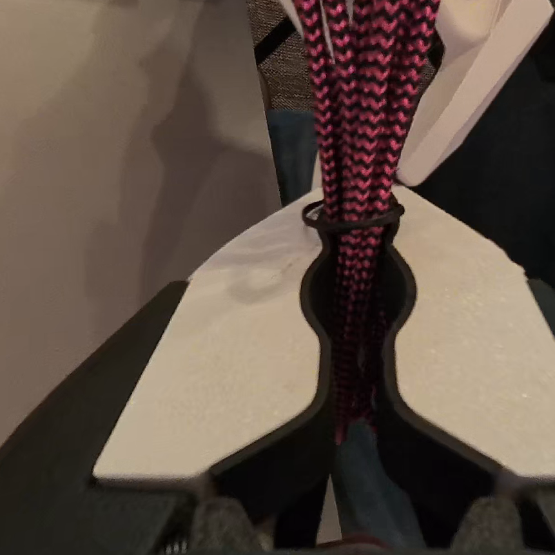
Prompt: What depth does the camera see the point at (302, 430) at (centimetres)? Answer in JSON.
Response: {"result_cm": 7.1}

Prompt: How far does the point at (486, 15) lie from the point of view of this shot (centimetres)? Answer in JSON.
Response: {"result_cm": 12.0}

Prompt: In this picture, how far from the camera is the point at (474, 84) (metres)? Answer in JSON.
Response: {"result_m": 0.118}

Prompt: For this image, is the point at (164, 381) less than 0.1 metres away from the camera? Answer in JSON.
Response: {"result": true}

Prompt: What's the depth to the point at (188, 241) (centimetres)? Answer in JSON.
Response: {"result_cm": 30.3}

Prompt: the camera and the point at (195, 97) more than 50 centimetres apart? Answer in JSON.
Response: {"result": false}

